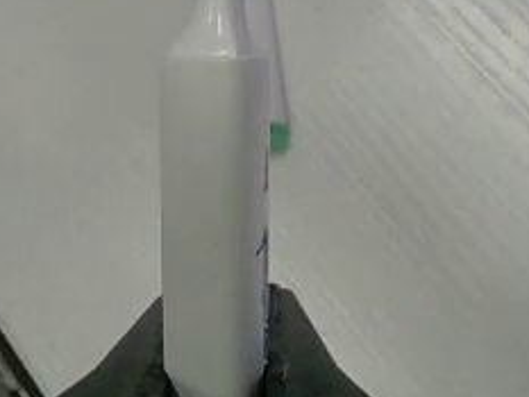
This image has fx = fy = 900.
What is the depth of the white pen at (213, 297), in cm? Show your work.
Actual size ≈ 1.2 cm
Endpoints: (162, 297), (266, 297)
Size in the image = 266 - 162 = 104 px
Depth = focal length · actual size / size in the image = 900 · 1.2 / 104 = 10.4 cm
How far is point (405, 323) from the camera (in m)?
0.260
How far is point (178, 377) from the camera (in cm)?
10.1
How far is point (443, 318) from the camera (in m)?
0.256
